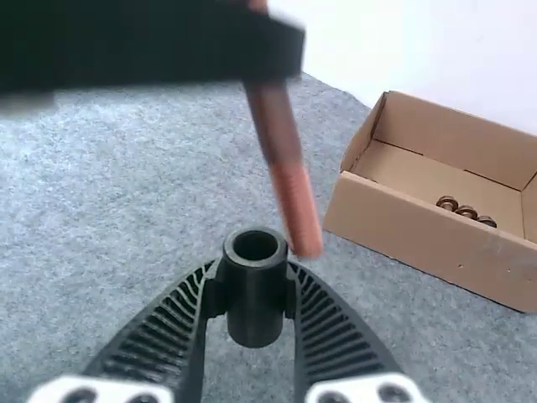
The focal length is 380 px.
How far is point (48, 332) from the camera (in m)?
0.249
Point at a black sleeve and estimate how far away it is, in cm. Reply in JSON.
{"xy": [253, 286], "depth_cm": 11.4}
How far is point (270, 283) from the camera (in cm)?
11.5
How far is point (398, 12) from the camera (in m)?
0.454
